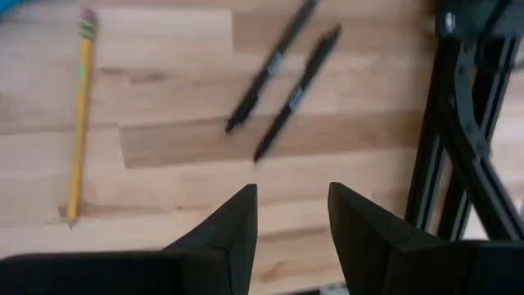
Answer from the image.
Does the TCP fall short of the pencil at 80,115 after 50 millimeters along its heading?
yep
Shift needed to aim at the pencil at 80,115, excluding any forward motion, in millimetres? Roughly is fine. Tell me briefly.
167 millimeters left and 4 millimeters up, roughly.
